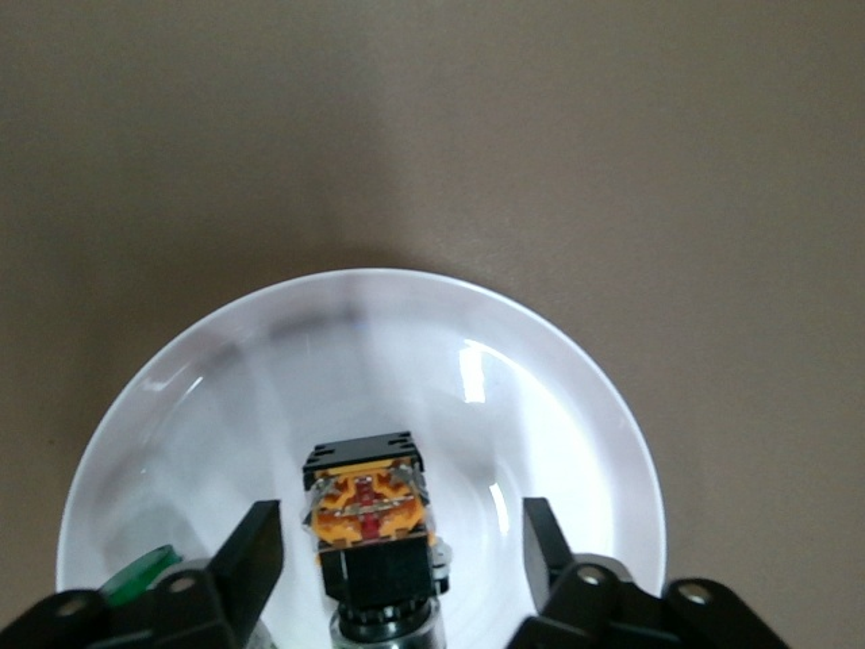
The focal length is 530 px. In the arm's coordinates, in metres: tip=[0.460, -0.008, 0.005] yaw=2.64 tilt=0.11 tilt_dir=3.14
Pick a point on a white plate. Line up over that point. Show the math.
White plate: pixel (341, 354)
Where the gripper would land: (401, 517)
Error right in the picture ~ -0.018 m
Error up in the picture ~ 0.051 m
Picture right, in the arm's axes = (cos(yaw), sin(yaw)) = (cos(2.64), sin(2.64)) = (-0.877, 0.481)
Picture up, in the arm's axes = (-sin(yaw), cos(yaw)) = (-0.481, -0.877)
Move = error right * picture right + error up * picture up = -0.018 * (-0.877, 0.481) + 0.051 * (-0.481, -0.877) = (-0.009, -0.053) m
Target = tip + move = (0.460, -0.008) + (-0.009, -0.053) = (0.451, -0.061) m
Distance to move = sqrt((-0.009)**2 + (-0.053)**2) = 0.054 m
Already lined up (within 0.02 m)? 0.054 >= 0.02, so no
